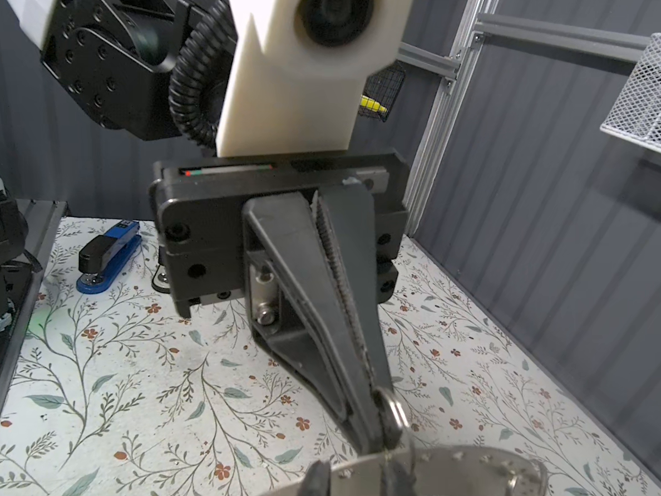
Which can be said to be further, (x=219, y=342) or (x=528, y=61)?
(x=528, y=61)

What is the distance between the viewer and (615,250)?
0.546m

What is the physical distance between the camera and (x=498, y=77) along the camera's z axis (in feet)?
2.481

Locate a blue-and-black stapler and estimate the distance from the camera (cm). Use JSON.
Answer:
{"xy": [111, 256], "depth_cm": 55.1}

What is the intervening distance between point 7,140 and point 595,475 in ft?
3.175

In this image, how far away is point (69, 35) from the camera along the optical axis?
0.709 feet

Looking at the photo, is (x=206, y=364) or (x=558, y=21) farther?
(x=558, y=21)

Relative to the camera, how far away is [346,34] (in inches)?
3.86

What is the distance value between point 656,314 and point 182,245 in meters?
0.634

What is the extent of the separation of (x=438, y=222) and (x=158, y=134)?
2.586 feet

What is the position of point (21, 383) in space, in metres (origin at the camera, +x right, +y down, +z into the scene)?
(-0.305, 0.127, 0.390)

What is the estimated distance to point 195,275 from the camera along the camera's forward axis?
0.489 ft

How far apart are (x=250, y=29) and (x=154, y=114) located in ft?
0.411

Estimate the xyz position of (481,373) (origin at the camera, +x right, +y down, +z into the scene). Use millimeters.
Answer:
(234, 183, 558)

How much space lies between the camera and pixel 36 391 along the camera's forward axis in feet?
1.272

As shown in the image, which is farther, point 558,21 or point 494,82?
point 494,82

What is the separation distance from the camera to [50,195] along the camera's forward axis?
69.4 centimetres

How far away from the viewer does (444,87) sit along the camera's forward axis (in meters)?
0.843

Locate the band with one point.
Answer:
(468, 475)
